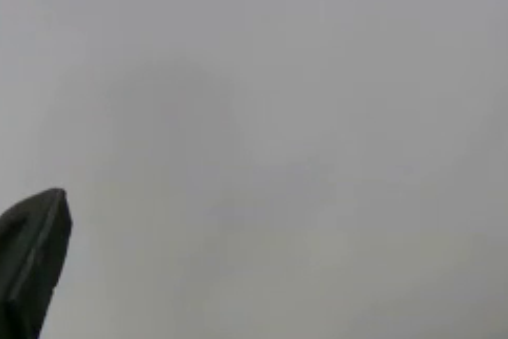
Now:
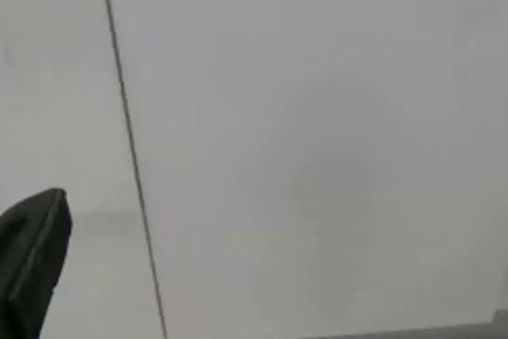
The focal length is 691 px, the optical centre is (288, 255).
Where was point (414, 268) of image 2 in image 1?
out of view
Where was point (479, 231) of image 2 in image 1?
out of view
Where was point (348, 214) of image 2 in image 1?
out of view
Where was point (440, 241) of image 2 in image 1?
out of view
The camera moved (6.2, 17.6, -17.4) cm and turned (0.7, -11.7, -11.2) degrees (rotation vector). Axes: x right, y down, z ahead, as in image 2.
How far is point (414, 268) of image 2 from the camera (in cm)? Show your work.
In image 1: out of view, so can't triangulate
Depth by eye: about 74.6 cm
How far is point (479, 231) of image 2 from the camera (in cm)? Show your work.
In image 1: out of view, so can't triangulate
Depth by eye: about 72.1 cm
